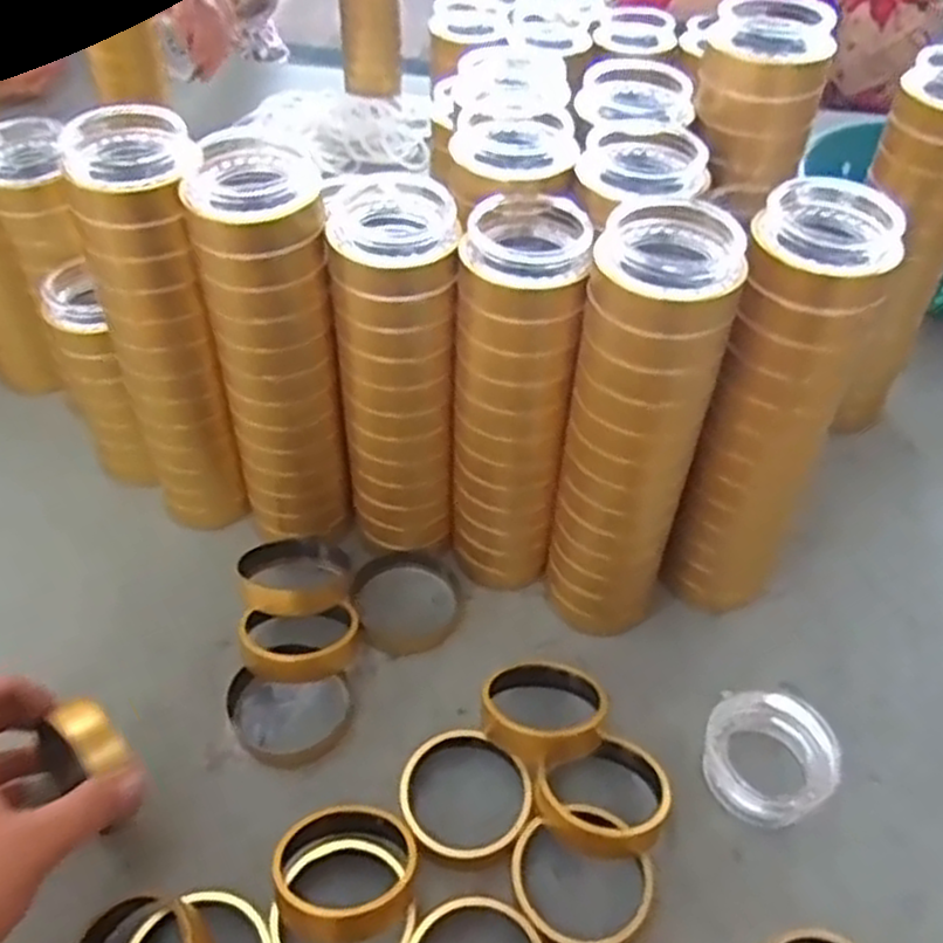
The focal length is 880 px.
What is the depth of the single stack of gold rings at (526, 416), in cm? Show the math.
Edges: (536, 193), (476, 581)
Actual size ≈ 22.8 cm
Apparent size = √((536 − 476)² + (581 − 193)²) = 393 px
Depth = focal length × actual size ÷ apparent size = 880 × 22.8 ÷ 393 = 51.1 cm
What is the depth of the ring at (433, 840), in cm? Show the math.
Edges: (464, 729), (464, 865)
Actual size ≈ 7.3 cm
Apparent size = 865 − 729 = 136 px
Depth = focal length × actual size ÷ apparent size = 880 × 7.3 ÷ 136 = 47.2 cm
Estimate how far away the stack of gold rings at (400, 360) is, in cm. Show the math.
Edges: (392, 171), (392, 551)
Actual size ≈ 22.7 cm
Apparent size = 551 − 171 = 380 px
Depth = focal length × actual size ÷ apparent size = 880 × 22.7 ÷ 380 = 52.6 cm
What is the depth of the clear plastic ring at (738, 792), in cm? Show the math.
Edges: (702, 759), (841, 759)
Actual size ≈ 7.7 cm
Apparent size = 841 − 702 = 139 px
Depth = focal length × actual size ÷ apparent size = 880 × 7.7 ÷ 139 = 48.7 cm
